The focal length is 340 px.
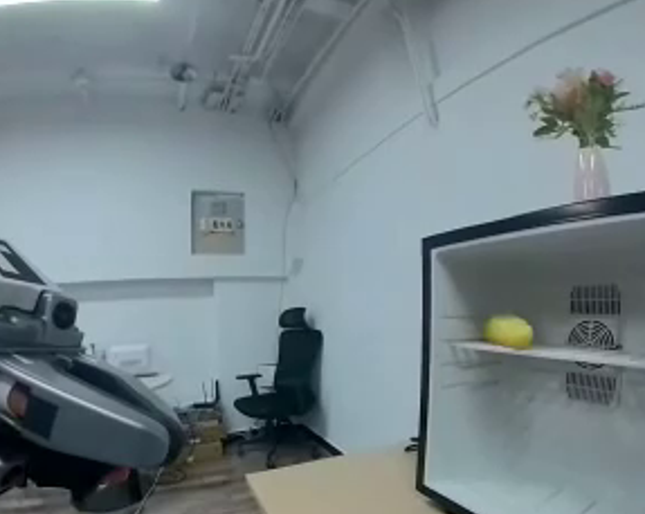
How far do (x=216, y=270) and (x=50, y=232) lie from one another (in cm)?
136.3

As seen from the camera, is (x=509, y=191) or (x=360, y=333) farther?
(x=360, y=333)

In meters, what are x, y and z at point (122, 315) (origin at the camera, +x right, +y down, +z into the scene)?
(-1.573, 0.384, 2.425)

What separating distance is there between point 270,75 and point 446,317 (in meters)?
2.808

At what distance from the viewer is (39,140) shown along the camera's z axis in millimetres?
2333

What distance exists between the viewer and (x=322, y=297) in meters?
2.570

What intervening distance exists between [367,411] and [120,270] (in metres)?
2.139

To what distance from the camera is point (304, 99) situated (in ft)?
9.824

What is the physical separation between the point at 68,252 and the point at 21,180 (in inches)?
28.43

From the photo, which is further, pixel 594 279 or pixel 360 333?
pixel 360 333

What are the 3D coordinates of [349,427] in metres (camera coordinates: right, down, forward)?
(0.194, 1.153, 2.110)

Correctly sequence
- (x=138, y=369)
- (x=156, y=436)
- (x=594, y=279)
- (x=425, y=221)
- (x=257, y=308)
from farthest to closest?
1. (x=257, y=308)
2. (x=138, y=369)
3. (x=425, y=221)
4. (x=594, y=279)
5. (x=156, y=436)

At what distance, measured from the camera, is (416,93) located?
176.5 cm

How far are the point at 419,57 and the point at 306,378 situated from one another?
224.6 centimetres

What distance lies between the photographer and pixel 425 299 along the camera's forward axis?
55.8 cm

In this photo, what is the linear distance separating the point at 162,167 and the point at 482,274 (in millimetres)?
2807

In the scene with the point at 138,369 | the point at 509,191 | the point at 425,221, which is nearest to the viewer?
the point at 509,191

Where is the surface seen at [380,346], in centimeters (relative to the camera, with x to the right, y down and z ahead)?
(33.9, 50.3, 188.4)

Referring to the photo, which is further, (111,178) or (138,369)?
(111,178)

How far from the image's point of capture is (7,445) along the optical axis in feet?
0.422

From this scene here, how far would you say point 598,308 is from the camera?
1.537ft

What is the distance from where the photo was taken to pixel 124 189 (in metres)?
2.588

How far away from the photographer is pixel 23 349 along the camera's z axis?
0.501ft
